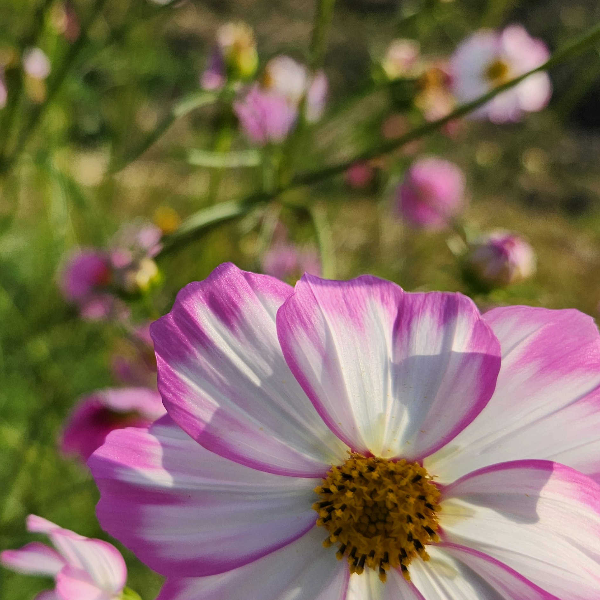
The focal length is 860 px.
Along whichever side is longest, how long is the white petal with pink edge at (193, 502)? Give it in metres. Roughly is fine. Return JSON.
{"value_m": 0.03}
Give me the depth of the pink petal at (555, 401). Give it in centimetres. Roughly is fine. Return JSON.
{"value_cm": 11}
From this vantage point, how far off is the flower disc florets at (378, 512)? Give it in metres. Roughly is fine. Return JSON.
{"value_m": 0.11}
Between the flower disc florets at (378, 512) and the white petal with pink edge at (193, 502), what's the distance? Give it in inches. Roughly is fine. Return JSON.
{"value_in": 1}
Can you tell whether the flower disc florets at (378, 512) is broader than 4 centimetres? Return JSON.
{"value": false}
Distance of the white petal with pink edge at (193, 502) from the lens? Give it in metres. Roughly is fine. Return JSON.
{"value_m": 0.11}
